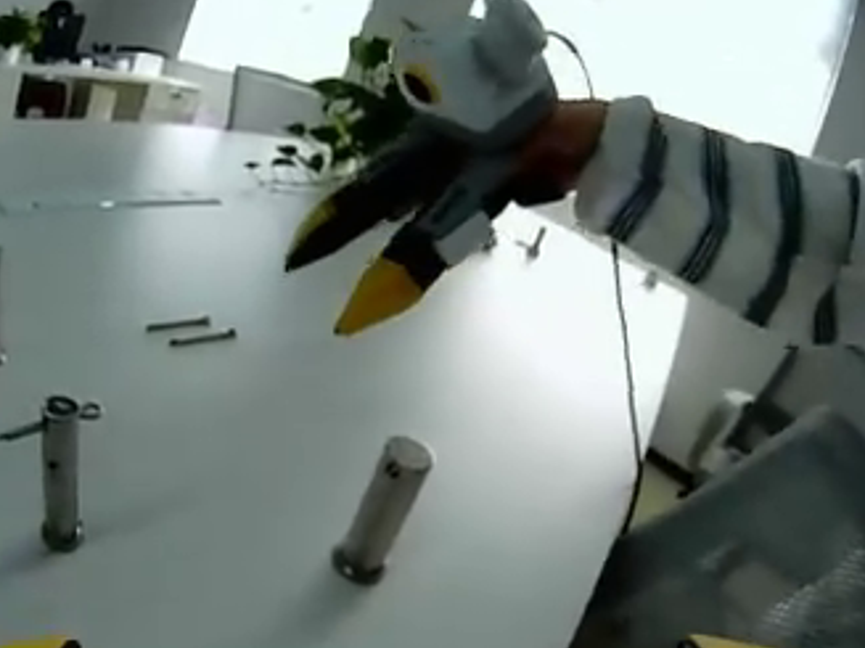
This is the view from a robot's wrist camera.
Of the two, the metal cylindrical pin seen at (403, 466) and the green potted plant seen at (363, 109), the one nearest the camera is the metal cylindrical pin.
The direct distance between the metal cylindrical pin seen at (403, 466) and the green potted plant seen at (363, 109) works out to eighty-five centimetres.
